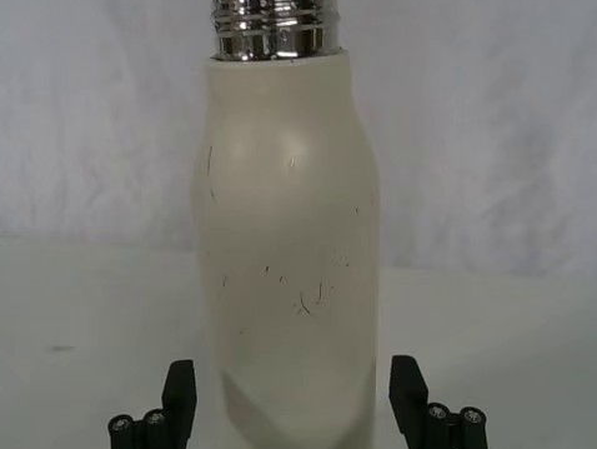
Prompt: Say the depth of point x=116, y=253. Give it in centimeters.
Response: 52 cm.

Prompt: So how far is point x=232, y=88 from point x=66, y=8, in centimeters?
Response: 45 cm.

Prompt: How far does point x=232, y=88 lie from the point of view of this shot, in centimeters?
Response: 15 cm.

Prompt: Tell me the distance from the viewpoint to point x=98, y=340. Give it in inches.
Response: 15 in.

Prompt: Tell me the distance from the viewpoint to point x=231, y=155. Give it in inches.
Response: 6 in.

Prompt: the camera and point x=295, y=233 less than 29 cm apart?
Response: Yes.

